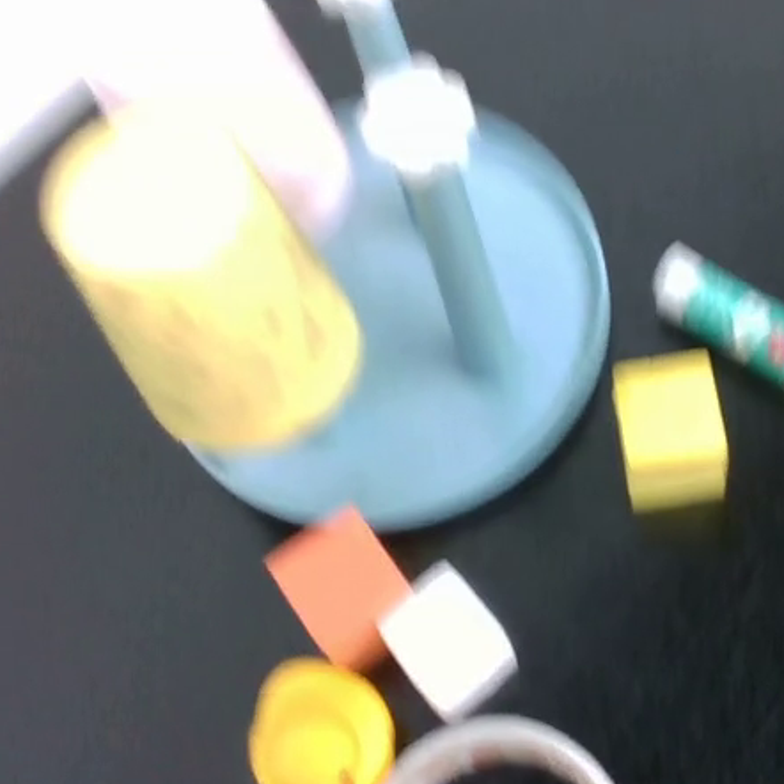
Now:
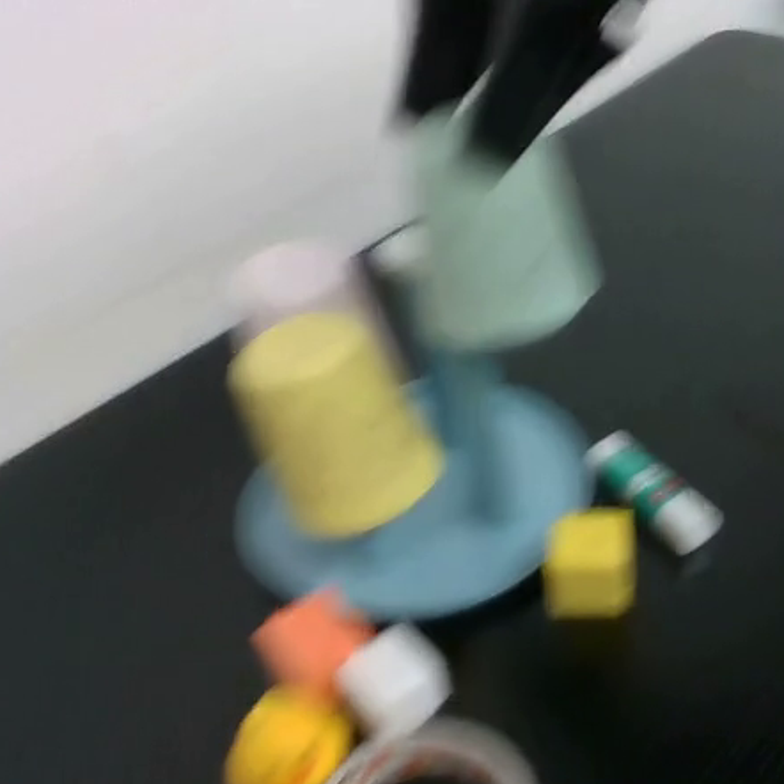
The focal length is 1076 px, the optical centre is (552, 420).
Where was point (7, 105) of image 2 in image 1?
out of view
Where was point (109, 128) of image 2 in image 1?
out of view
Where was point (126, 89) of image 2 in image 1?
out of view
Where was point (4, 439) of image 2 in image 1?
out of view
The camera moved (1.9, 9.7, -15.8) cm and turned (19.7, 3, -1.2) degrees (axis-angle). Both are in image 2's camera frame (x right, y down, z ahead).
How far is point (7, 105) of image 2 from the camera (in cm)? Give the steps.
Match in image 1: out of view, so can't triangulate
Estimated depth ≈ 56.4 cm
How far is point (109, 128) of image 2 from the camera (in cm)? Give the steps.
Match in image 1: out of view, so can't triangulate
Estimated depth ≈ 61.1 cm
